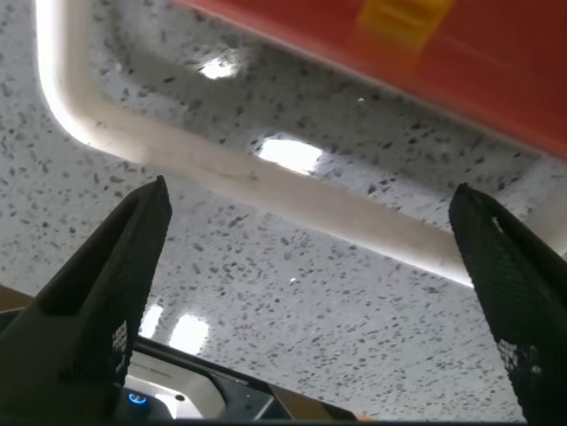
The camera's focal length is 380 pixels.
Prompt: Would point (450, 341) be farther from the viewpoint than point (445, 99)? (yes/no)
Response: Yes

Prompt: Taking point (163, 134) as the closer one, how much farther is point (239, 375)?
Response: About 7.5 inches

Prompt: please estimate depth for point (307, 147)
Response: About 5.4 inches

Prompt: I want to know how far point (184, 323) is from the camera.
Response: About 7.8 inches

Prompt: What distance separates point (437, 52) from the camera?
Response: About 4.6 inches

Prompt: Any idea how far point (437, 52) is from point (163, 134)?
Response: About 3.5 inches

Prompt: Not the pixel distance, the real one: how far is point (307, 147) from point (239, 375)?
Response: About 9.5 inches

